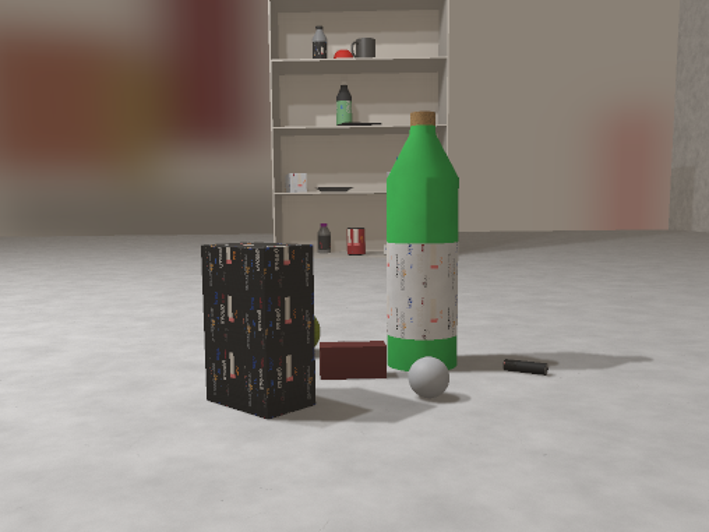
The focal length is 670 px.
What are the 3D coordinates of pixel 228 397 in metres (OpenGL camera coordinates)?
(-0.127, -0.132, -0.666)

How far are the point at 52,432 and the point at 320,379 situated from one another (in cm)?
29.8

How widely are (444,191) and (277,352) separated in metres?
0.295

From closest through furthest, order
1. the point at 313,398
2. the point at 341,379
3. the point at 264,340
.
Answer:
the point at 264,340 < the point at 313,398 < the point at 341,379

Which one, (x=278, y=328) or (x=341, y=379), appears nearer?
(x=278, y=328)

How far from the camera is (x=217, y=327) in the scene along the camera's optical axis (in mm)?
670

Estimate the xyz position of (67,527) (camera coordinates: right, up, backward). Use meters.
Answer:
(-0.182, -0.165, -0.414)

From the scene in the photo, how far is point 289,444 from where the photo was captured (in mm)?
561

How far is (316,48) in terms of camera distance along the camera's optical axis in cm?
271.2

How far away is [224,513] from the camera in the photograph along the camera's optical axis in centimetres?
43.3

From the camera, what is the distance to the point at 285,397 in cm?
64.2

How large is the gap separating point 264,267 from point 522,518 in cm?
31.2

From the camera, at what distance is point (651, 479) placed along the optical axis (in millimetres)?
487

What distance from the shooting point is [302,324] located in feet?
2.146

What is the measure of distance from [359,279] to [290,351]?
3.959 ft

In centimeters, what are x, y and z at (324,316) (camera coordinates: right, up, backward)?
(-5.5, -9.3, -123.3)

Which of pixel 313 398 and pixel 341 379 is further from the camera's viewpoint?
pixel 341 379

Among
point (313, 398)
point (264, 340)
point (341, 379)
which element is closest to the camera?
point (264, 340)

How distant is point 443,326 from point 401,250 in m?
0.104

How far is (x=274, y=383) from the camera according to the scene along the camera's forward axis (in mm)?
630

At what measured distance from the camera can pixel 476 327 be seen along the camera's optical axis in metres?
1.107

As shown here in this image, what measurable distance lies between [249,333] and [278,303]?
4.1 centimetres
